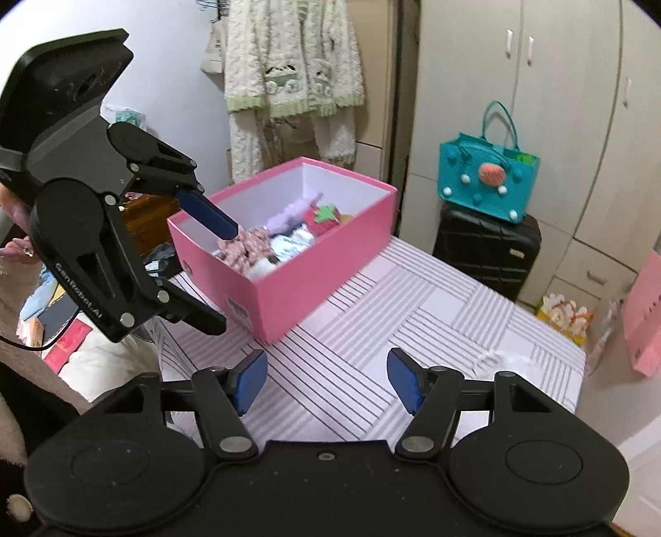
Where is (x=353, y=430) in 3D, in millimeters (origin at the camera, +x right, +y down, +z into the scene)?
(28, 148, 293)

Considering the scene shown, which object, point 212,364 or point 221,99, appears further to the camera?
point 221,99

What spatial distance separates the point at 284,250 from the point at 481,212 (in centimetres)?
70.3

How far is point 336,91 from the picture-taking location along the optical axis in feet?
3.355

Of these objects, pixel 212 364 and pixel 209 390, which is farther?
pixel 212 364

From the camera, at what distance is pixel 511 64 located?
2.120 ft

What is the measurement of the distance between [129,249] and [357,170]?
1411 mm

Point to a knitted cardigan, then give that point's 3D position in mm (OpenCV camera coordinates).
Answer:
(293, 62), at (-107, -761, 840)

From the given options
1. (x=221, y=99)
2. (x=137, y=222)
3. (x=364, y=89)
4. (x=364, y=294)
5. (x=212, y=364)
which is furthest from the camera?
(x=221, y=99)

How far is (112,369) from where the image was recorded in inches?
22.95

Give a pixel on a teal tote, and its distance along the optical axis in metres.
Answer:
(488,182), 0.772 metres

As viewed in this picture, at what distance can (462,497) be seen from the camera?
0.134ft

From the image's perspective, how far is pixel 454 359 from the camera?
354mm

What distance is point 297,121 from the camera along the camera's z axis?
134.2cm

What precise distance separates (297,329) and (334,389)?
98 millimetres

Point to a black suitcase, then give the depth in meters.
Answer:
[488, 248], 0.875 meters

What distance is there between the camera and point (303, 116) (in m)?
1.286

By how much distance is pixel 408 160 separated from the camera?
1.216 m

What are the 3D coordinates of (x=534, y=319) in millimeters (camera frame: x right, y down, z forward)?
(325, 51, 398)

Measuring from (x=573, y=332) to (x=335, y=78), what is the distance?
4.424 feet
